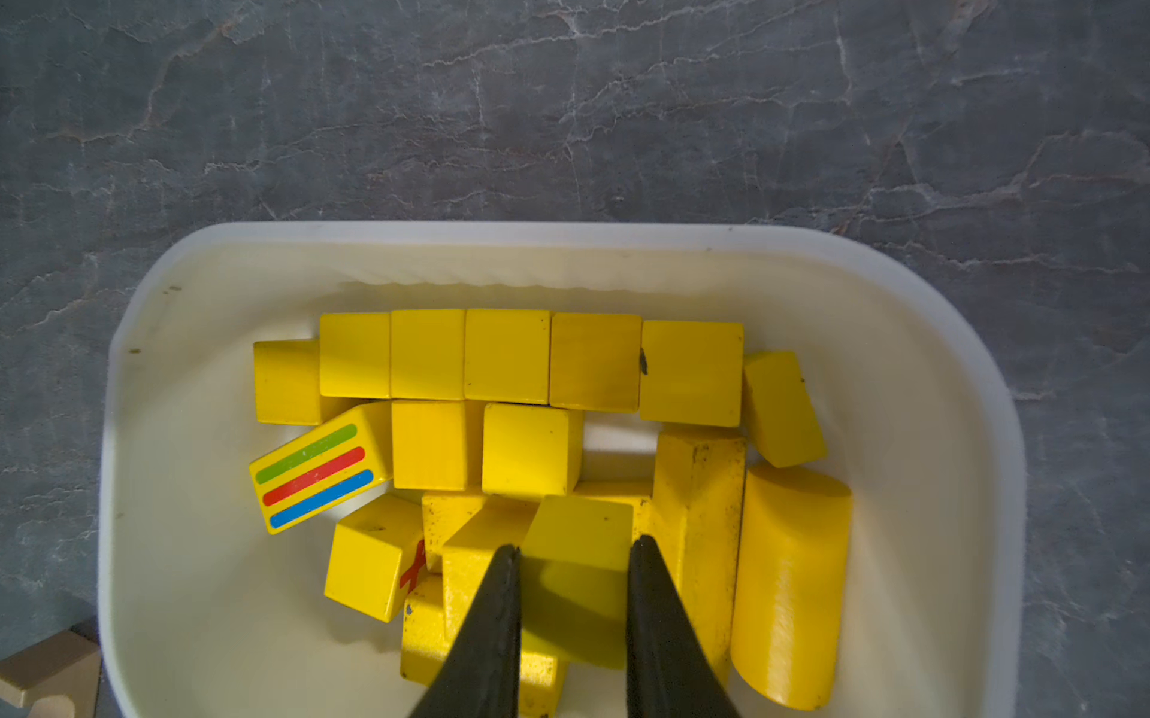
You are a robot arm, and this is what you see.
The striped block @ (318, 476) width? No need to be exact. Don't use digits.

Twenty-eight millimetres.

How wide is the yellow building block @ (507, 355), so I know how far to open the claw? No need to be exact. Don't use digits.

Thirty millimetres.

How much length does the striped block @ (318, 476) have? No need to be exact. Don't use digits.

Fifty-nine millimetres.

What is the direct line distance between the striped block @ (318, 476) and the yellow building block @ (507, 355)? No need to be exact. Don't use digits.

Eighty-eight millimetres.

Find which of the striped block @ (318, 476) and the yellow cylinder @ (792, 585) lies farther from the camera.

The striped block.

